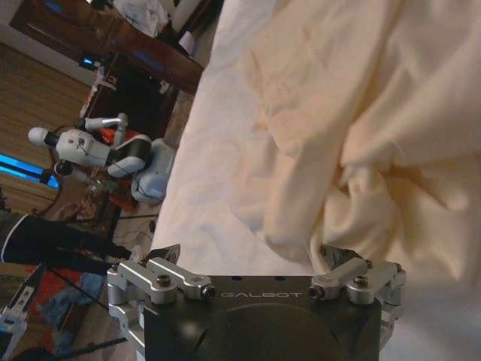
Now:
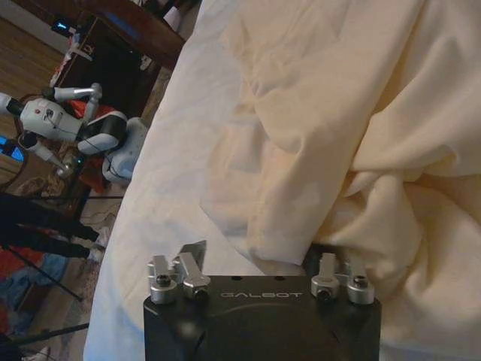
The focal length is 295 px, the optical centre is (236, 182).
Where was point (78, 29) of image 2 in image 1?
[102, 62]
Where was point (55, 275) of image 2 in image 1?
[93, 294]
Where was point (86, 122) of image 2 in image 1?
[114, 148]
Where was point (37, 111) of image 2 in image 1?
[71, 141]
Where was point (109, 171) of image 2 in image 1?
[137, 191]
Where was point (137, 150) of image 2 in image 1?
[162, 169]
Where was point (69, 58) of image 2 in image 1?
[96, 89]
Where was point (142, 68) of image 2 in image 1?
[161, 92]
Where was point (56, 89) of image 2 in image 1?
[86, 119]
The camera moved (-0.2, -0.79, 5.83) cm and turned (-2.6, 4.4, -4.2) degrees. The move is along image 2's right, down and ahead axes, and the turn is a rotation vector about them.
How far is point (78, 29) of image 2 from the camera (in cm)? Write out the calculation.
In image 1: (102, 62)
Lens distortion: small
Corrected for the turn = (102, 62) rotated by (2.6, -4.4, 4.2) degrees = (81, 30)
Disparity in x = 81 - 78 = 3 px, too small to triangulate
Estimated depth: about 294.6 cm
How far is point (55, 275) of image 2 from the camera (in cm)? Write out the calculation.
In image 1: (93, 294)
Lens distortion: small
Corrected for the turn = (93, 294) rotated by (2.6, -4.4, 4.2) degrees = (59, 271)
Disparity in x = 59 - 55 = 4 px, too small to triangulate
Estimated depth: about 257.1 cm
